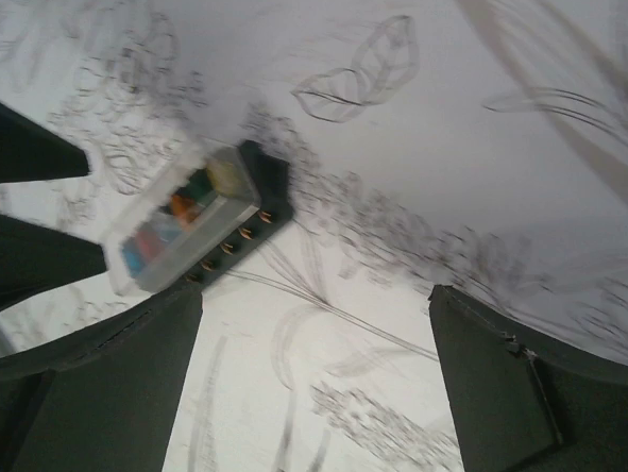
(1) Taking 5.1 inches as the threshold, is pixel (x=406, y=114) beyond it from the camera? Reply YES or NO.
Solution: YES
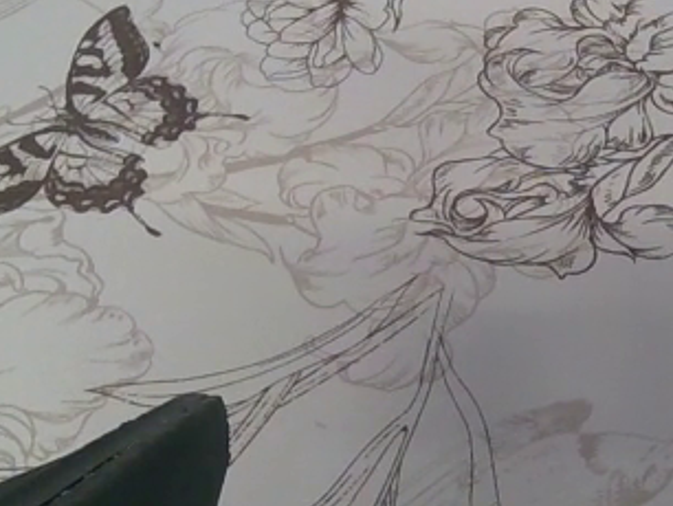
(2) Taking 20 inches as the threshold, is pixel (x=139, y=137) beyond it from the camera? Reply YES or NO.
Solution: NO
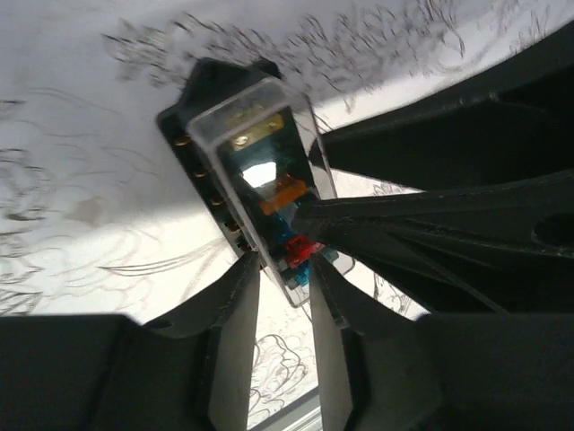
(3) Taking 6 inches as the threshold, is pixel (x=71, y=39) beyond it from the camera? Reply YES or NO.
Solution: NO
